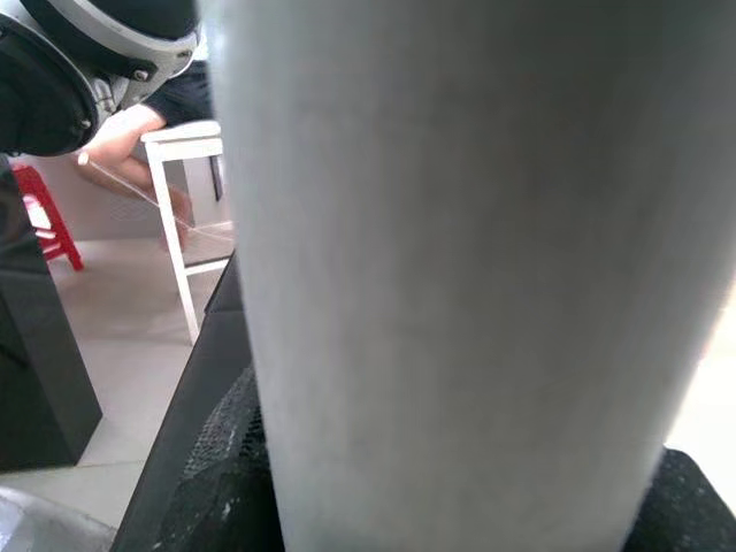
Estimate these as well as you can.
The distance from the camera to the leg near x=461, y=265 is 0.047 m.
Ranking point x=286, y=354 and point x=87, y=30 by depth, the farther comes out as point x=87, y=30.
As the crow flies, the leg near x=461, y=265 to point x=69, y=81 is 0.212 m.
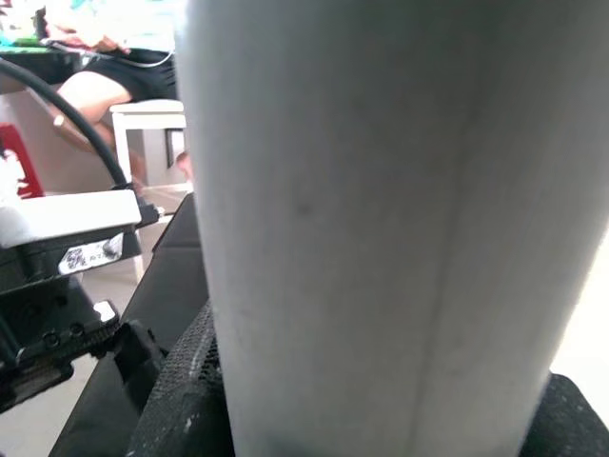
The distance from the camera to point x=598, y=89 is 0.042 m.
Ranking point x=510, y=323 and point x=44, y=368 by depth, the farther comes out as point x=44, y=368.
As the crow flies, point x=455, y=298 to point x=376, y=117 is 0.026 m.
